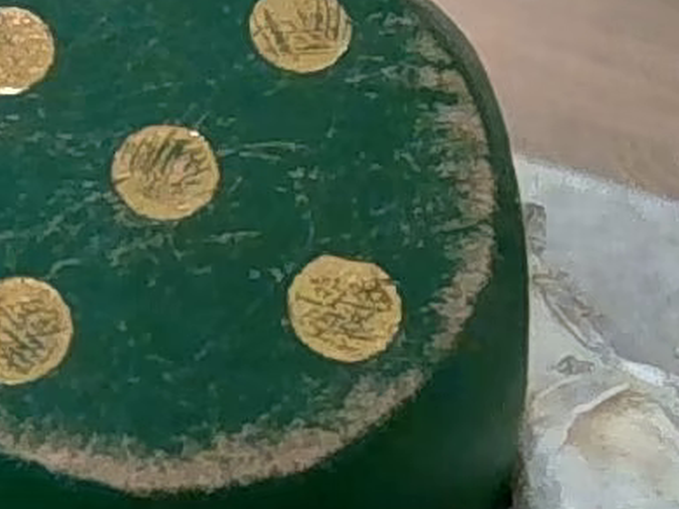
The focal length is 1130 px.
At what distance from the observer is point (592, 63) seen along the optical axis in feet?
3.670

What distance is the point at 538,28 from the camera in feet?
3.757

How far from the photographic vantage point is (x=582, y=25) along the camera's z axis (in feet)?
3.775

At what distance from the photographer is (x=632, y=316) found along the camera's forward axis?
92.0 centimetres

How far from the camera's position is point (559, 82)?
3.605 feet
